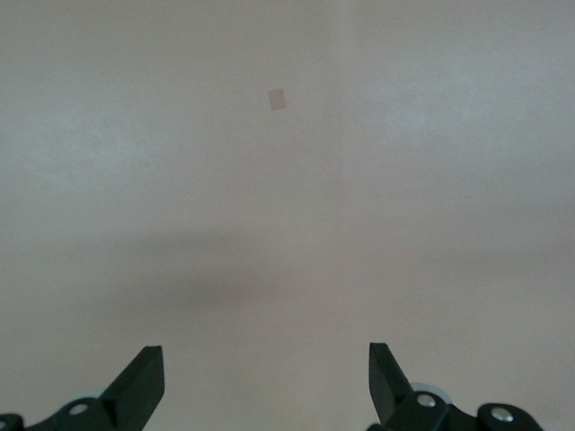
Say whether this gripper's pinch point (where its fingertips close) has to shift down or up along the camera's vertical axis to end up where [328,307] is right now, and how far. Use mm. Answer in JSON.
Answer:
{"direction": "down", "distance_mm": 86}

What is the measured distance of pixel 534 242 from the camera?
0.55m

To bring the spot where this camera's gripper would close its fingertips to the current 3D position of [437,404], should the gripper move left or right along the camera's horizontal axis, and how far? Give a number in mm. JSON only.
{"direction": "right", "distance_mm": 55}

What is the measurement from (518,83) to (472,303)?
0.35 meters

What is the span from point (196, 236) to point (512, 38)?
0.57 m

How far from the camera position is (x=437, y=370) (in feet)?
1.96

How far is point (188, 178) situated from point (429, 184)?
38.4 centimetres

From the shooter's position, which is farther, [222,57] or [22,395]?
[22,395]

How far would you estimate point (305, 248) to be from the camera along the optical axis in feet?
1.88

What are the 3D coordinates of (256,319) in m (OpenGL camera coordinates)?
(-0.058, -0.171, -0.597)

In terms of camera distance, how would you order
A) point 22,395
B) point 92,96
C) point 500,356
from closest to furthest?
point 92,96 < point 500,356 < point 22,395

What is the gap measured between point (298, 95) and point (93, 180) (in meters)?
0.36

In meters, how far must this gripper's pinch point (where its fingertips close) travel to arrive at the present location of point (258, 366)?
0.49

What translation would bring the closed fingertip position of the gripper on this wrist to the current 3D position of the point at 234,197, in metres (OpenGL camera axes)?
(-0.080, 0.098, -0.399)

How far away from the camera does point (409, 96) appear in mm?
524

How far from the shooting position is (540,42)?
0.50m

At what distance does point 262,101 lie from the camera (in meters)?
0.54

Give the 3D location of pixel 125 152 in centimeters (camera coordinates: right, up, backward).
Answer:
(-26.6, 10.9, -55.9)

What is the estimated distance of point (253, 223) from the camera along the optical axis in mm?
569

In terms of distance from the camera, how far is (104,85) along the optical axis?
543 mm

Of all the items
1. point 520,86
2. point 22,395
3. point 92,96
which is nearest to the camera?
point 520,86

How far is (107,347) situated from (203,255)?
253 millimetres

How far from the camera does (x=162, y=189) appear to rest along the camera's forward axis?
0.57 meters

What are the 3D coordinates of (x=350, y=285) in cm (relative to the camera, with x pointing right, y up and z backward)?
(10.1, -11.1, -57.9)

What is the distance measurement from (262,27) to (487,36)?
330 mm
